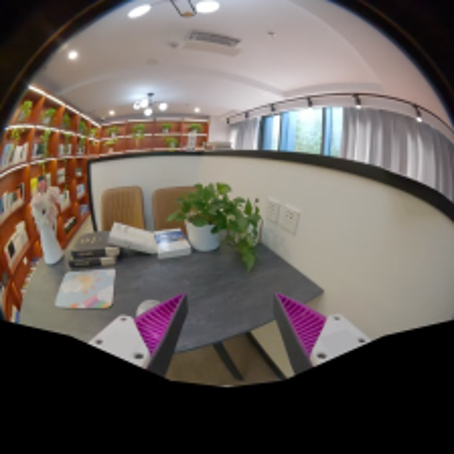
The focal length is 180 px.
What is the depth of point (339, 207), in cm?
45.9
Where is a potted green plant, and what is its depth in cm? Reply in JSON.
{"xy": [207, 211], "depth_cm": 62.2}
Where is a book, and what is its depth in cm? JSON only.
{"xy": [169, 244], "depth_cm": 72.1}
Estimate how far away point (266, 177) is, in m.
0.778
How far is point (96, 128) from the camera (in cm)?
291.9
